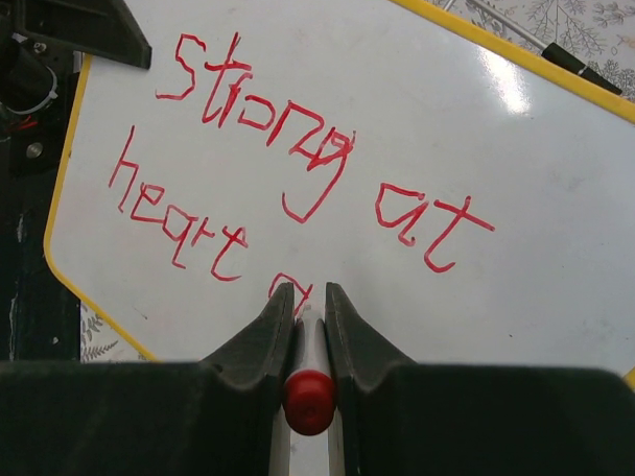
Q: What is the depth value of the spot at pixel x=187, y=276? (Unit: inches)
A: 10.5 in
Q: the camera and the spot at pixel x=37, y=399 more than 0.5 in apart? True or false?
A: True
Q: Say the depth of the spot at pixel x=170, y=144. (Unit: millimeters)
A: 251 mm
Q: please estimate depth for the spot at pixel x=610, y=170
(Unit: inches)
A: 6.6 in
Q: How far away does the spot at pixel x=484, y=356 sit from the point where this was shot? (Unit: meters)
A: 0.201 m
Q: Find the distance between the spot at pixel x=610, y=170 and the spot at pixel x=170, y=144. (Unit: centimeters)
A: 22.8 cm
